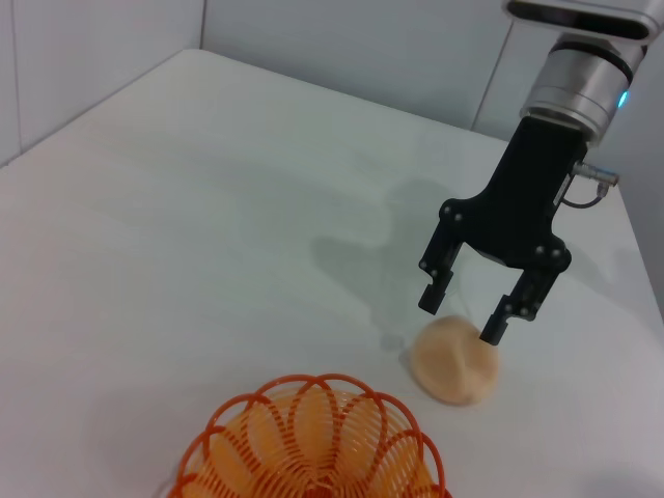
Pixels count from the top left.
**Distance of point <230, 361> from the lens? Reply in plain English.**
Point <230, 361> sits 423 mm from the camera.

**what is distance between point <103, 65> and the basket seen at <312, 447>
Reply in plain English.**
The direct distance between point <103, 65> and the basket seen at <312, 447> works out to 464 mm.

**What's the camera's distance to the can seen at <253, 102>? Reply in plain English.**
The camera can't see the can from here.

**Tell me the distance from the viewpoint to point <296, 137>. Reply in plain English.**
Seen from the camera, point <296, 137> lies at a depth of 711 mm.

